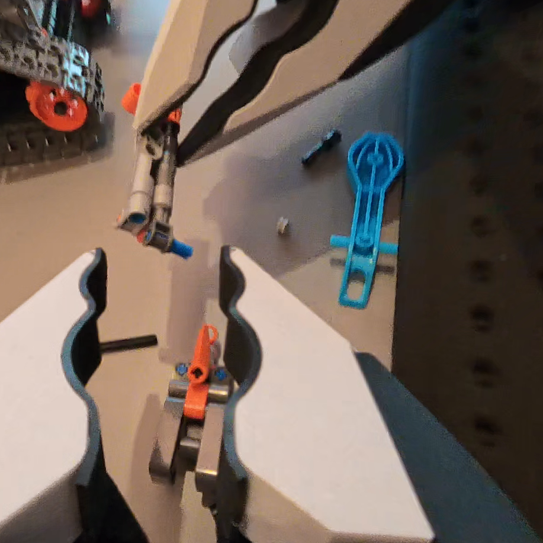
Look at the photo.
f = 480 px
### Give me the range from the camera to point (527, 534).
7.0cm

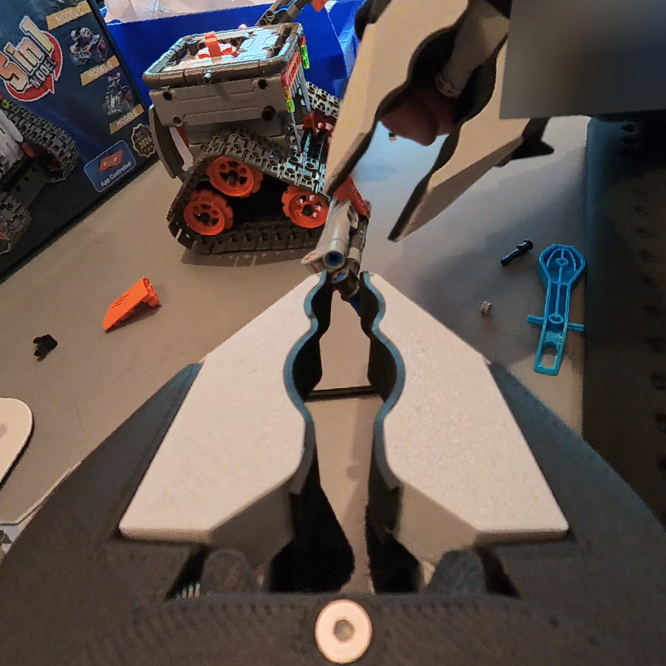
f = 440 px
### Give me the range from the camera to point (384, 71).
16.6cm

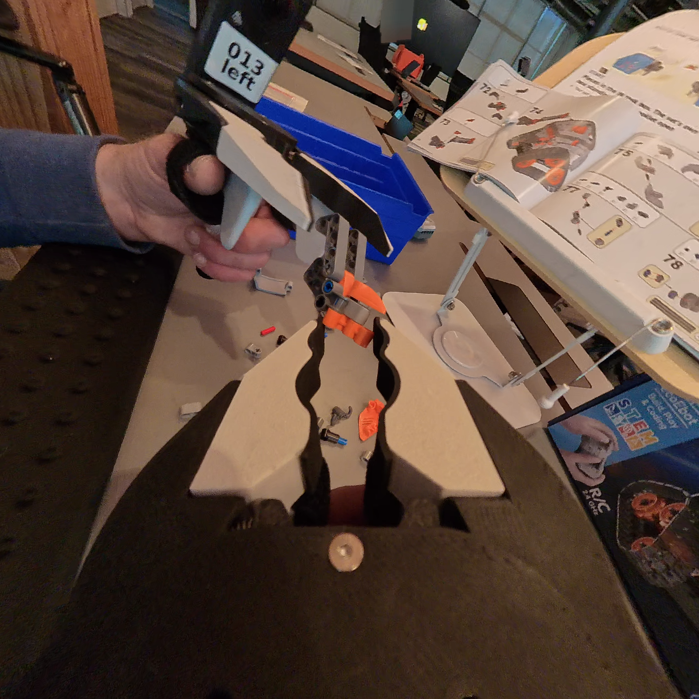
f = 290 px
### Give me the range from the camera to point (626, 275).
22.6cm

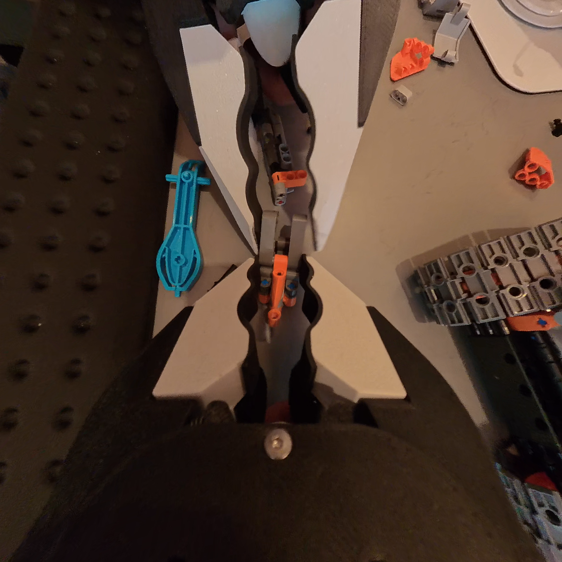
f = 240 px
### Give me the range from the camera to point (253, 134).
16.8cm

